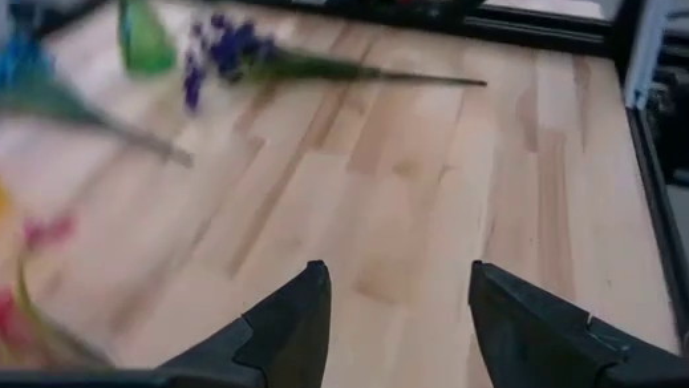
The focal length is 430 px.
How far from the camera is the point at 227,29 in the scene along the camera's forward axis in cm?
50.6

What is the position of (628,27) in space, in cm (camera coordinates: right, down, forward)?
(35.0, -20.5, 51.4)

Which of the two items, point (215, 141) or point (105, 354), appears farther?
point (215, 141)

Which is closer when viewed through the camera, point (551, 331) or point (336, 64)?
point (551, 331)

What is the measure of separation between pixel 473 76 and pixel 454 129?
0.368 feet

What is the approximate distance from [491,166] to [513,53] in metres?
0.232

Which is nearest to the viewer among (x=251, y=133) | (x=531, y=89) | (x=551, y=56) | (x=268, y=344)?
(x=268, y=344)

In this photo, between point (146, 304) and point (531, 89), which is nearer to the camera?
point (146, 304)

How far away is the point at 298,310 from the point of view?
0.077 m

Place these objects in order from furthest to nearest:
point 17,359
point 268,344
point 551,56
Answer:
point 551,56, point 17,359, point 268,344

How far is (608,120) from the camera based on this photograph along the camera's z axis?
1.508 feet

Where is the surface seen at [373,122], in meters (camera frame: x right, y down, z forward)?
(0.032, -0.075, 0.458)

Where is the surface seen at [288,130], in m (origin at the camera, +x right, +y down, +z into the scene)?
(-0.057, -0.065, 0.450)

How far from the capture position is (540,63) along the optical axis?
0.544 meters

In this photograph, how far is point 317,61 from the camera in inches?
20.56

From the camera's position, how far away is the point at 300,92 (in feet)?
1.635

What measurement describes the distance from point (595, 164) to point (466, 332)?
238 mm

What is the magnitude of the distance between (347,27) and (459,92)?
0.682 ft

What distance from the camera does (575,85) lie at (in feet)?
1.665

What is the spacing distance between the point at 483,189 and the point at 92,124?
405mm

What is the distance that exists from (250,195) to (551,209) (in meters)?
0.267

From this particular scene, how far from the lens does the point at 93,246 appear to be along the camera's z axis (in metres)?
0.350

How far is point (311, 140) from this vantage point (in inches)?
17.31
